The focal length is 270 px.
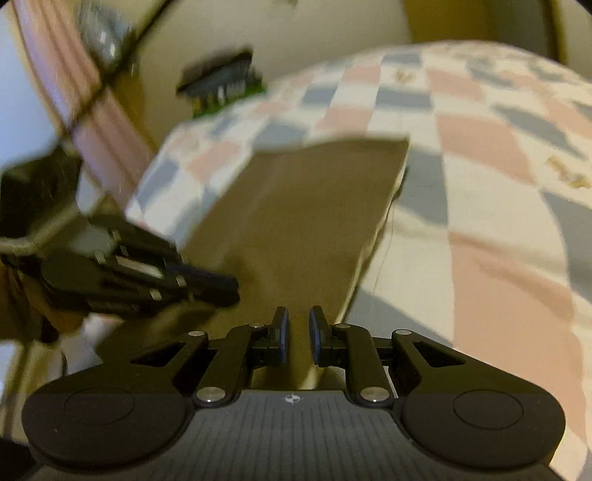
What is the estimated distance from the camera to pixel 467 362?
0.062m

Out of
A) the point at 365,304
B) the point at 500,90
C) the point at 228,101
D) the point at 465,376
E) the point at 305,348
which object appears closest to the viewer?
the point at 465,376

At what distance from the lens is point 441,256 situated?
7.96 inches

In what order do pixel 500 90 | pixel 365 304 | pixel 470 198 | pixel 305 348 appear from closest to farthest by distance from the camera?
pixel 305 348
pixel 365 304
pixel 470 198
pixel 500 90

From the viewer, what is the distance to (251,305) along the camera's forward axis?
19.0 cm

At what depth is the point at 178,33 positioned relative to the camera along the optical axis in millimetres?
1311

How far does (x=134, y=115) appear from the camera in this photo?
145.2 centimetres

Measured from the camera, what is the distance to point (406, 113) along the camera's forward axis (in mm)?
376

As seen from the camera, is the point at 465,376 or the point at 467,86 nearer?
the point at 465,376

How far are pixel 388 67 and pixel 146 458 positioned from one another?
73.8cm

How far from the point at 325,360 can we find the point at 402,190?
0.231 m

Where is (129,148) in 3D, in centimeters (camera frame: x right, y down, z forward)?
(-91.5, -57.5, 128.4)

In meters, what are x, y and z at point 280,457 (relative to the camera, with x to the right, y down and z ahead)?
(-0.002, 0.035, 0.037)

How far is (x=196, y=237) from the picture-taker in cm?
29.6

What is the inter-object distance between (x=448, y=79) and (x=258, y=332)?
0.607m

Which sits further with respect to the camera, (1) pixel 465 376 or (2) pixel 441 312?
(2) pixel 441 312

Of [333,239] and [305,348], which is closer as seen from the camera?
[305,348]

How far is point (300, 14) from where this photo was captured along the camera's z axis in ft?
4.447

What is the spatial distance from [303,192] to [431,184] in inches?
5.61

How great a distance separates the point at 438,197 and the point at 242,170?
0.839ft

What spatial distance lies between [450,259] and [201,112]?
750 millimetres

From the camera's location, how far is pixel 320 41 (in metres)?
1.517

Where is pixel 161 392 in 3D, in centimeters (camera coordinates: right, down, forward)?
(-3.0, 3.2, 5.2)
